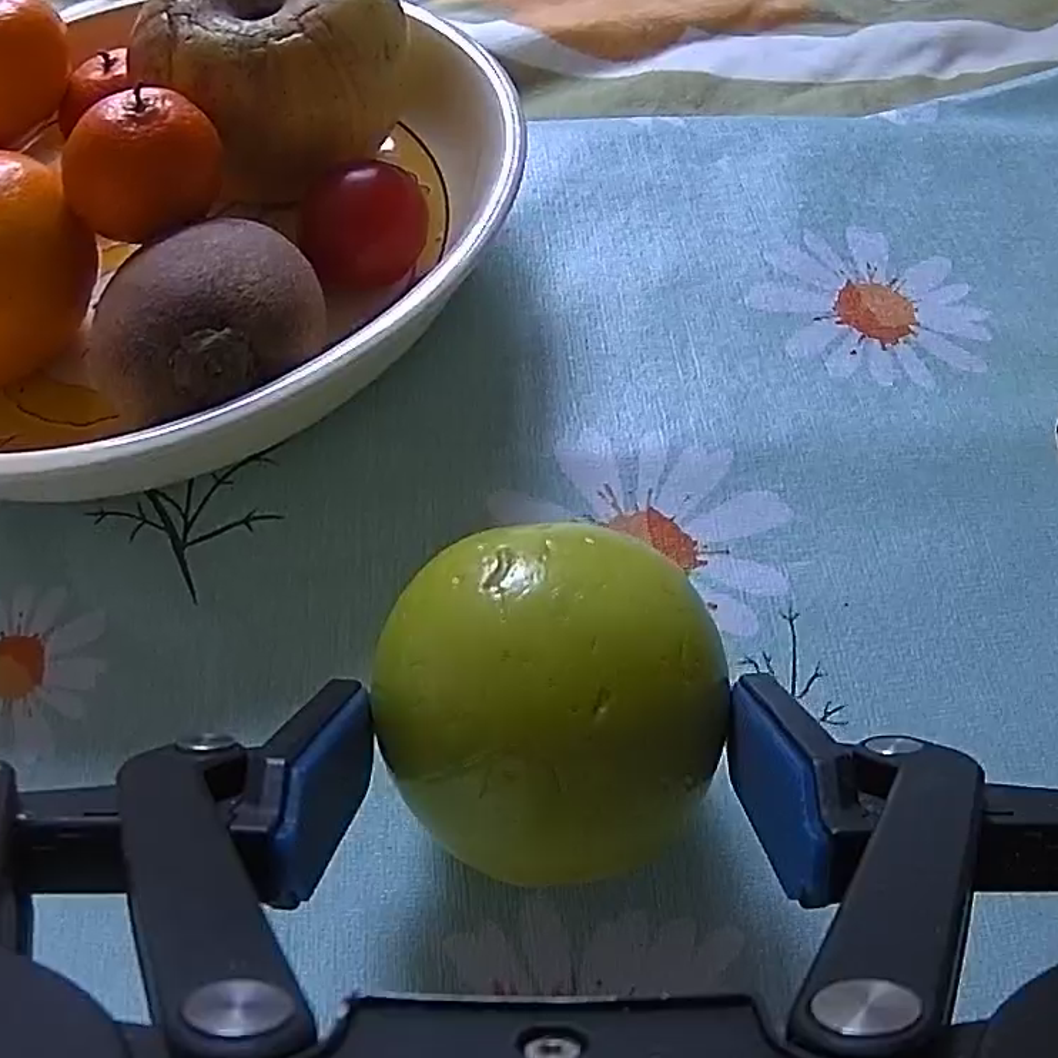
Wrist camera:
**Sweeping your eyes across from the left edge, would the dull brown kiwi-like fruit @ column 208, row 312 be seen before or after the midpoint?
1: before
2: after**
1: before

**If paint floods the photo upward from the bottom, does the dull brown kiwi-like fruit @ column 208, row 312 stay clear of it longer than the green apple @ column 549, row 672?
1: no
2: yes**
2: yes

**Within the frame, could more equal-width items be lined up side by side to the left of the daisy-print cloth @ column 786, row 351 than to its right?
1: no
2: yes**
2: yes

